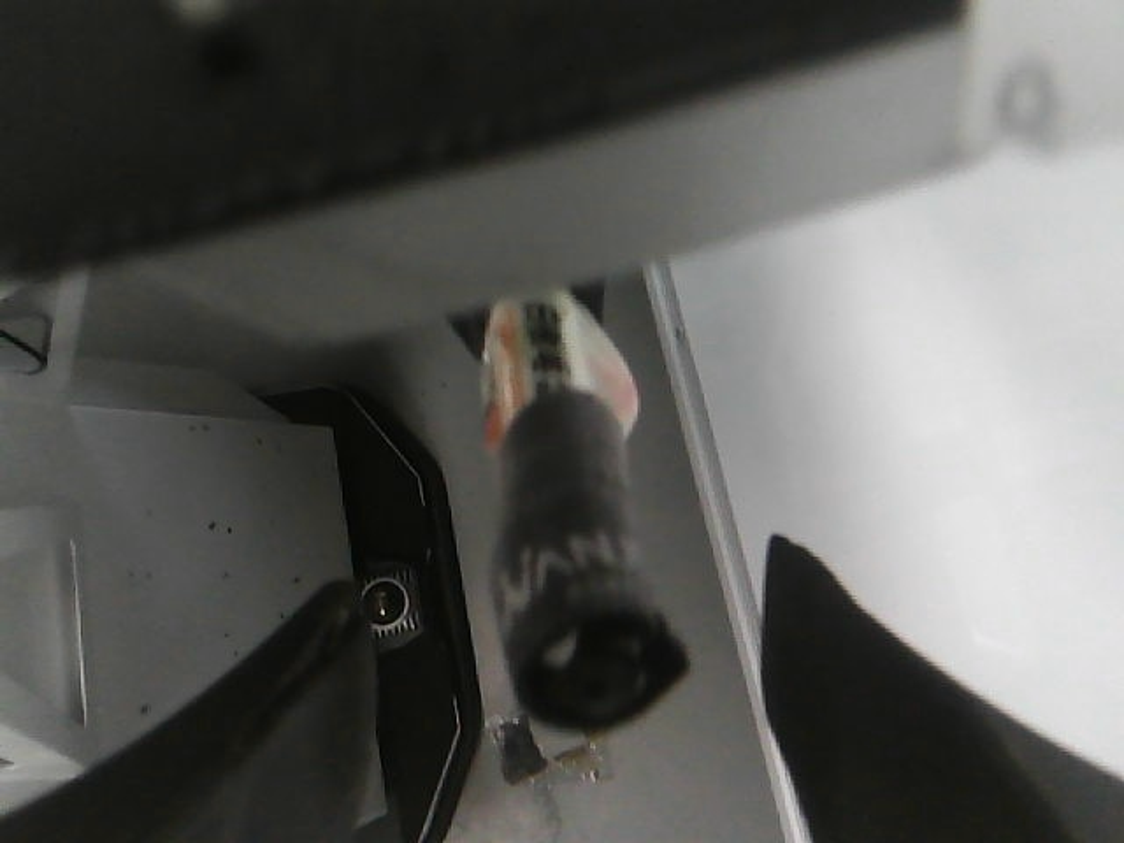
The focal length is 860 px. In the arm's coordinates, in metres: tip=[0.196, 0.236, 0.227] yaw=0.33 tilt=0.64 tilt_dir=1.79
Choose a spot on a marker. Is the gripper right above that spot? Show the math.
Marker: pixel (562, 564)
Going straight down, the gripper lands at: (578, 639)
Offset right in the picture: about -0.002 m
Offset up in the picture: about 0.009 m
Picture right, in the arm's axes = (cos(yaw), sin(yaw)) = (cos(0.33), sin(0.33)) = (0.946, 0.324)
Picture up, in the arm's axes = (-sin(yaw), cos(yaw)) = (-0.324, 0.946)
Move = offset right * picture right + offset up * picture up = -0.002 * (0.946, 0.324) + 0.009 * (-0.324, 0.946) = (-0.005, 0.008) m
Target = tip + move = (0.196, 0.236) + (-0.005, 0.008) = (0.191, 0.244) m
Distance to move = sqrt((-0.005)^2 + 0.008^2) = 0.009 m
Lined up (within 0.02 m)? 0.009 < 0.02, so yes
